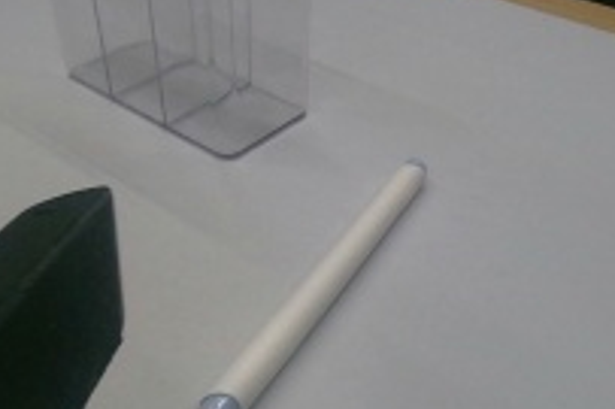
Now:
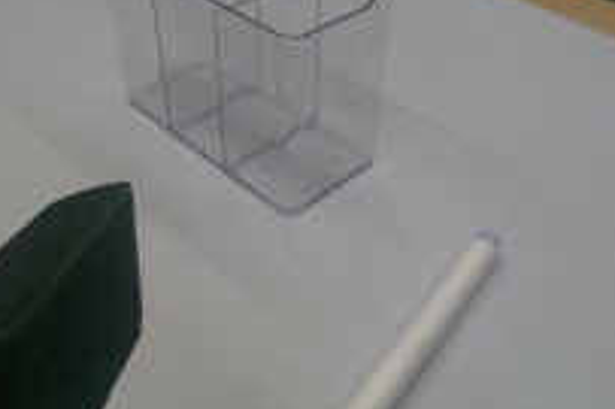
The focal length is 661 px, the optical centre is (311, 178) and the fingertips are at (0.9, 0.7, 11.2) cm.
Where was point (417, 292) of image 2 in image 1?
[351, 214]
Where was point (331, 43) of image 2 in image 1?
out of view
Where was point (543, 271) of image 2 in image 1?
[469, 191]
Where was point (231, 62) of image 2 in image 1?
[168, 38]
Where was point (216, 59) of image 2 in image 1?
[153, 36]
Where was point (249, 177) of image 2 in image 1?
[188, 131]
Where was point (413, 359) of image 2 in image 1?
[348, 262]
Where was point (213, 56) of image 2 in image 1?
[150, 33]
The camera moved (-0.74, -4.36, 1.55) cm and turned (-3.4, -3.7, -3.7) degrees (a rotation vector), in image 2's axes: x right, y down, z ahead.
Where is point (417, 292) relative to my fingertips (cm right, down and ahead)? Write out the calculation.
Match in image 1: (351, 214)
Lens distortion: small
Corrected for the turn = (351, 214) rotated by (3.4, 3.7, 3.7) degrees = (393, 179)
Disparity in y = 179 - 292 = -113 px
Pixels from centre = 179 - 178 = 1 px
Depth = (focal length * move down - pixels from centre * move ahead) / disparity = (661 * (-4.36) - 1 * 1.55) / (-113) = (-2881.96 - 1.55) / (-113) = -2883.51 / (-113) = 25.5 cm
Right of the camera = (x - centre x) * depth / focal length = (417 - 311) * 25.5 / 661 = 4.1 cm
Down from the camera = (y - centre y) * depth / focal length = (292 - 178) * 25.5 / 661 = 4.4 cm
Offset = (right, down, depth) - fingertips = (4.1, 4.4, 25.5) - (0.9, 0.7, 11.2) = (3.2, 3.7, 14.3) cm
Is that point where the fingertips would close? no
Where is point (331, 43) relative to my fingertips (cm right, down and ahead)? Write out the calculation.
Match in image 1: out of view, so can't triangulate
Estimated depth ≈ 24.2 cm
Right of the camera = (x - centre x) * depth / focal length = (331 - 311) * 24.2 / 661 = 0.7 cm
Down from the camera = (y - centre y) * depth / focal length = (43 - 178) * 24.2 / 661 = -4.9 cm
Offset = (right, down, depth) - fingertips = (0.7, -4.9, 24.2) - (0.9, 0.7, 11.2) = (-0.2, -5.6, 13.0) cm
Is that point where the fingertips would close? no
